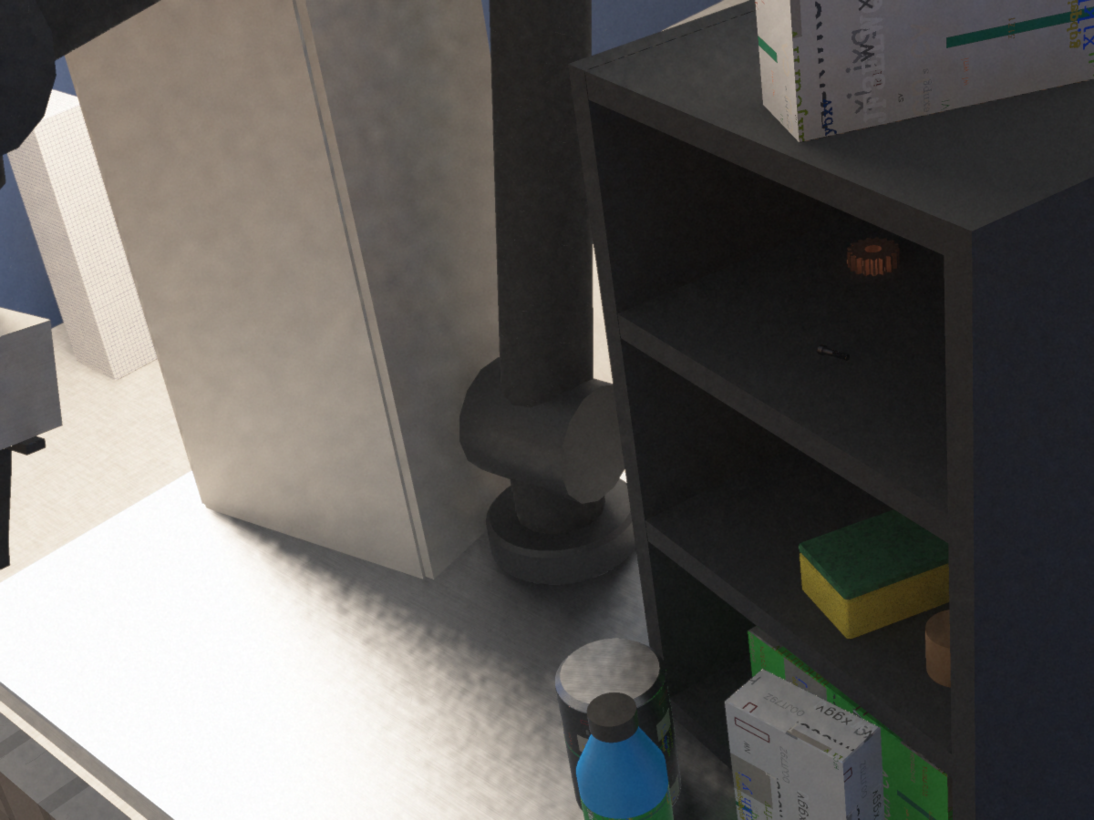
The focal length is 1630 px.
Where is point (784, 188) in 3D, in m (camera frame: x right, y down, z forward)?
(0.153, -0.143, 1.051)

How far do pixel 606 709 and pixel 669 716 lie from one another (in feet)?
0.386

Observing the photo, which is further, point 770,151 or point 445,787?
point 445,787

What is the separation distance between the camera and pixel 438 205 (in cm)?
127.8

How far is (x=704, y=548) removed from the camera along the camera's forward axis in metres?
1.065

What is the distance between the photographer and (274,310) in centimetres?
130.4

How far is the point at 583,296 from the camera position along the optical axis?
4.157 feet

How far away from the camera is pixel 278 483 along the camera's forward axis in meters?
1.427

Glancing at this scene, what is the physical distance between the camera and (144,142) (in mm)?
1290

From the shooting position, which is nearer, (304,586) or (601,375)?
(304,586)

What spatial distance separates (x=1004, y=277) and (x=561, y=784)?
56.8 centimetres

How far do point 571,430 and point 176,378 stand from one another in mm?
385

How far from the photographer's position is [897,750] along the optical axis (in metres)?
0.991

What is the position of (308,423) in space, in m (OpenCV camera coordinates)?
(-0.198, 0.011, 1.356)

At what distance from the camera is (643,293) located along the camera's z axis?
1022 mm

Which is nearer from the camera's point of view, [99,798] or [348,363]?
[99,798]

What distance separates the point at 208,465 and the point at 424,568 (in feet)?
0.797
